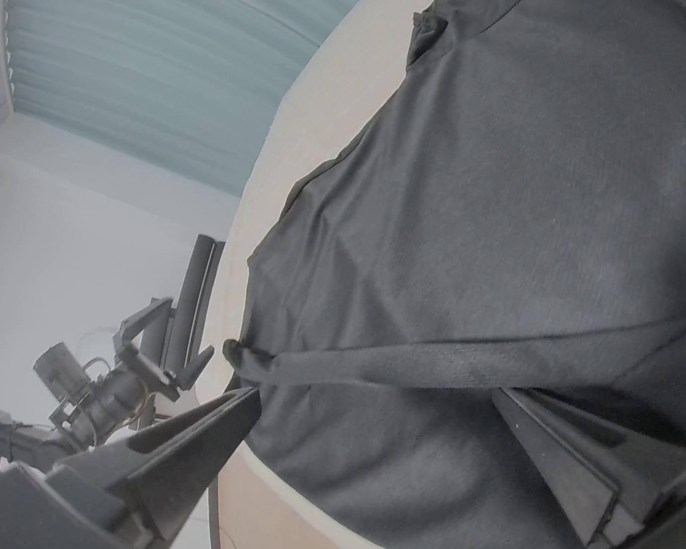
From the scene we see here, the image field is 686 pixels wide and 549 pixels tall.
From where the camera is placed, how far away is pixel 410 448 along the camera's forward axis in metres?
0.101

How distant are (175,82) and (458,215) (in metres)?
2.047

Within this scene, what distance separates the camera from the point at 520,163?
0.313ft

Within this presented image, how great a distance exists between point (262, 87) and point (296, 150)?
1.390 m

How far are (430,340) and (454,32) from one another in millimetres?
248

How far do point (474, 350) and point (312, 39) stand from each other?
5.393 ft

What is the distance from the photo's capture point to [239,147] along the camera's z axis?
6.106ft

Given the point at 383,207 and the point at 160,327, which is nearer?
the point at 383,207

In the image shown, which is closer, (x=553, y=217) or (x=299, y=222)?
(x=553, y=217)

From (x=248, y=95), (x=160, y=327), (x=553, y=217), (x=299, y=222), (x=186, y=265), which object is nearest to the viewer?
(x=553, y=217)

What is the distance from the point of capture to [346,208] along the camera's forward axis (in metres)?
0.207

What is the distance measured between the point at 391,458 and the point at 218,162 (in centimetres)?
242.0

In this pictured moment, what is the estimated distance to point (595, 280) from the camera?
6.2 centimetres

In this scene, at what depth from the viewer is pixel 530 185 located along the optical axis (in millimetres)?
90

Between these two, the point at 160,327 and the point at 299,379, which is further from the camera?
the point at 160,327

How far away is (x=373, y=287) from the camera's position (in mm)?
153

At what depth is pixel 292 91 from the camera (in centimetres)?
100.3

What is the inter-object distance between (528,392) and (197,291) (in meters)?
2.332

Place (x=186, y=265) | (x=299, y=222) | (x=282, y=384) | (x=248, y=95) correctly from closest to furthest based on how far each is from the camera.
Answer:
(x=282, y=384) < (x=299, y=222) < (x=248, y=95) < (x=186, y=265)

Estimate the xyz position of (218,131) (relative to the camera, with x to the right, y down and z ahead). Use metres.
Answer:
(-0.961, -1.058, 1.694)

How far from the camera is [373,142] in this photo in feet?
0.682

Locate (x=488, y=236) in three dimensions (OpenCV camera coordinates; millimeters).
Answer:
(64, -16, 102)

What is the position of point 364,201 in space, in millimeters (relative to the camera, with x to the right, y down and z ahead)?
(16, -55, 190)
